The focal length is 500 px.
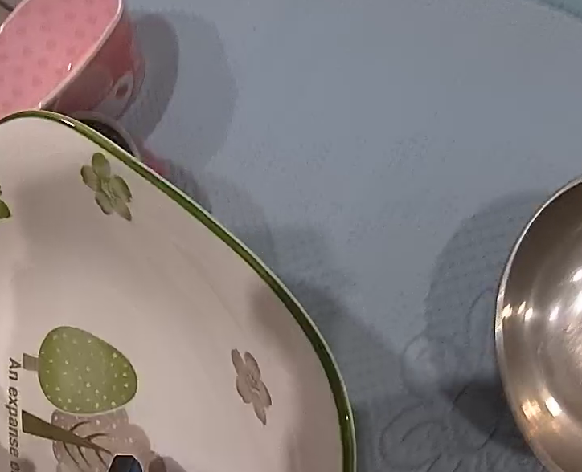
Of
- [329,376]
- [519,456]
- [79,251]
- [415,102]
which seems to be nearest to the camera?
[329,376]

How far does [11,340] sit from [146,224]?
70mm

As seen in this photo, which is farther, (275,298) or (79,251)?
(79,251)

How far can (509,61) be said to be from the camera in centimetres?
22.0

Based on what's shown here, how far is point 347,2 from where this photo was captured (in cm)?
25.9

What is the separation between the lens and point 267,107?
0.832ft

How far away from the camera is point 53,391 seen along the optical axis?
0.427 ft

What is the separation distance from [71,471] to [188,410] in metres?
0.050

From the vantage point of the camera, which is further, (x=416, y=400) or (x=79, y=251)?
(x=416, y=400)

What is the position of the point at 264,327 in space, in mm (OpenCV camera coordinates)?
(-5, 18, 96)

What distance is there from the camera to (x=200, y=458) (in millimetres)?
112

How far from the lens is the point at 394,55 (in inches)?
9.40

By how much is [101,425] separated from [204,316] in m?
0.052

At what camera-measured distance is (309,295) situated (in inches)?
8.66

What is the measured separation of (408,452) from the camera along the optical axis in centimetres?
18.7

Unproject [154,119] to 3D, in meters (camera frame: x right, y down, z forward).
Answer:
(-0.076, -0.071, 0.278)

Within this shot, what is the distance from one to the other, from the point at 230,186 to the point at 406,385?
0.418 feet

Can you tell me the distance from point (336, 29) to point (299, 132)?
0.067 meters

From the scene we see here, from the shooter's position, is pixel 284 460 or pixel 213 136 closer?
pixel 284 460

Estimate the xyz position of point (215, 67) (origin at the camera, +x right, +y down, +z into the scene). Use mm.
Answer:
(-40, -98, 273)

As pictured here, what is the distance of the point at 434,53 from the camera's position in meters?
0.233

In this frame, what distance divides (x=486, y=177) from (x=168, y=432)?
16.8 centimetres

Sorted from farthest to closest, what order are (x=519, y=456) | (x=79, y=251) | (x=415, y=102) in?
(x=415, y=102) > (x=519, y=456) > (x=79, y=251)
